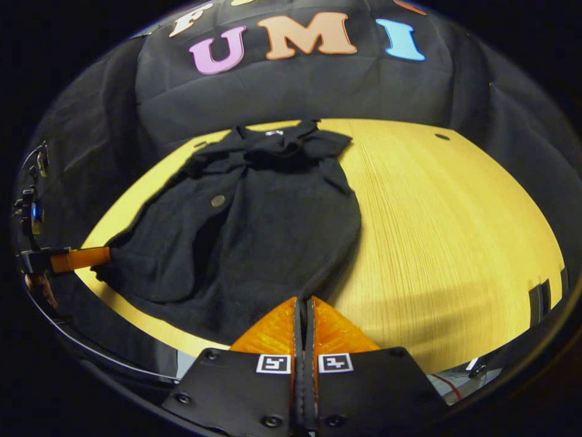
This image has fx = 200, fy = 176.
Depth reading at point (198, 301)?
163 millimetres
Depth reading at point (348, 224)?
216 millimetres
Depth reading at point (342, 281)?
167 millimetres
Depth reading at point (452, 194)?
236 millimetres
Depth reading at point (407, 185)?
265 millimetres
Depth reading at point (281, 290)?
165 millimetres
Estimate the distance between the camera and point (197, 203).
285 millimetres
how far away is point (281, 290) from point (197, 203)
206 millimetres
